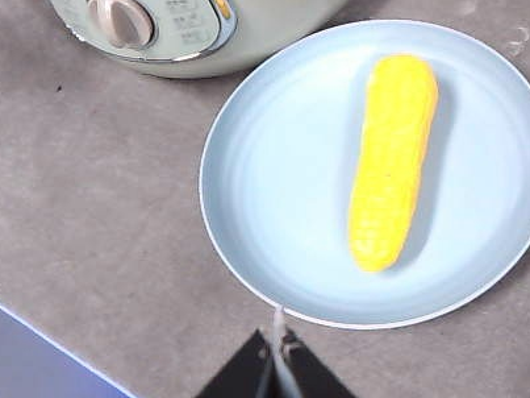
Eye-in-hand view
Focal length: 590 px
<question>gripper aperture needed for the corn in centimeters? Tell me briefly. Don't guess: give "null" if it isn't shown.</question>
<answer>About 3.5 cm, judging by the image.</answer>
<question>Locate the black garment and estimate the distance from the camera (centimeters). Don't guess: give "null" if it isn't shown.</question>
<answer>null</answer>
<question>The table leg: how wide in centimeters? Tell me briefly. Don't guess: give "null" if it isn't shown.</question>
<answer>null</answer>
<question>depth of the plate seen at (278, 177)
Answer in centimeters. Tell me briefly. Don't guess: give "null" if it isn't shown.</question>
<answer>Roughly 36.9 cm from the viewpoint.</answer>
